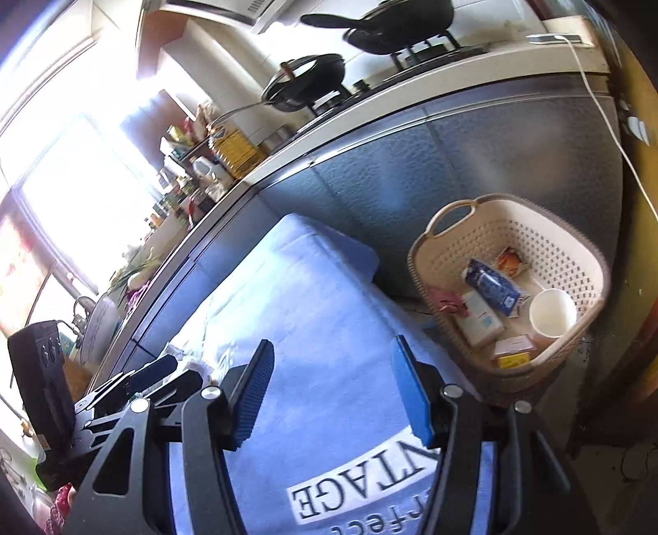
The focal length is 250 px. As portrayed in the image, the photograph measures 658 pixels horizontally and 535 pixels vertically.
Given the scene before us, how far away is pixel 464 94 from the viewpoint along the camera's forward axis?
0.283 metres

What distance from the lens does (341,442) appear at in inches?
6.22

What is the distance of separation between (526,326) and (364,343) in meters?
0.303

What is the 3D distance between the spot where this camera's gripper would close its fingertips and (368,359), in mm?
60

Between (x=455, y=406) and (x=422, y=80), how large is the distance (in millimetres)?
442

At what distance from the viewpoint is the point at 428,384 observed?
3.20 inches

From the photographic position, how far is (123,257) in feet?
3.345

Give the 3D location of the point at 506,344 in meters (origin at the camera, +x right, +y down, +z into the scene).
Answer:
(0.236, 0.085, 0.273)

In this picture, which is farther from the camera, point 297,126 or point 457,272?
point 297,126

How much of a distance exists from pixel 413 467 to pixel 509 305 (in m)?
0.303

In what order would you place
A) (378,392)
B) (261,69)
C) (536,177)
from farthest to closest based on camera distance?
(261,69)
(536,177)
(378,392)

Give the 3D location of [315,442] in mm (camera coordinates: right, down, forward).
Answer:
(-12, 127, 169)

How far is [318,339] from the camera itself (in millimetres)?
220

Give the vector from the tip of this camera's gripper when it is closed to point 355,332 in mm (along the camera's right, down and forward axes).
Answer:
(19, 5, 71)

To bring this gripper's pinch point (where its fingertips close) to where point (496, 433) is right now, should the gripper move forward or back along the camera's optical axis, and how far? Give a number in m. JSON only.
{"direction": "back", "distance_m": 0.070}

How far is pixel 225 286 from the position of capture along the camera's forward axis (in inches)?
19.10

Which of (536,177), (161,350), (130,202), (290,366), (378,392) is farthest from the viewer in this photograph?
(130,202)

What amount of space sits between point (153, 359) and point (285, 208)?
30.43 inches

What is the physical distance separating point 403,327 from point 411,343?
0.058 feet

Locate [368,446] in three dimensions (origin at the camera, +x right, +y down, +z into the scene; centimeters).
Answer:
(2.5, 11.3, 14.4)

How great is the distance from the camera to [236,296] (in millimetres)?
403

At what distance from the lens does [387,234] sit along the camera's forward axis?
729mm

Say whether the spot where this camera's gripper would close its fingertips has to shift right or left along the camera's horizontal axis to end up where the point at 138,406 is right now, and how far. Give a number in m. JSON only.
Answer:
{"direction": "left", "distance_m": 0.067}

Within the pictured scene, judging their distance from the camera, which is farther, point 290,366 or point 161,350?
point 161,350

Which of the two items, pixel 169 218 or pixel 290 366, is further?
pixel 169 218

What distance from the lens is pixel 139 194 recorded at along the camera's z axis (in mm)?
1084

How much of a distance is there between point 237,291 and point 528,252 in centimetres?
52.0
